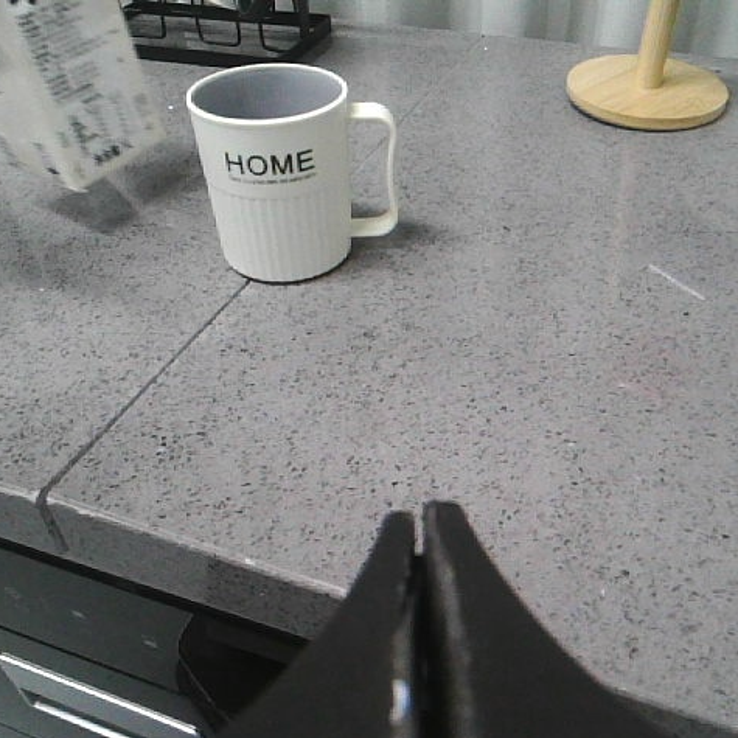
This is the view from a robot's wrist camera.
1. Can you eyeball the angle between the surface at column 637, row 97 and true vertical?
89 degrees.
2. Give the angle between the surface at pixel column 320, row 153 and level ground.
87 degrees.
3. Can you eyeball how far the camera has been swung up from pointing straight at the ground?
49 degrees.
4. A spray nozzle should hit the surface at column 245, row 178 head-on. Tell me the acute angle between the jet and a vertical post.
88 degrees.
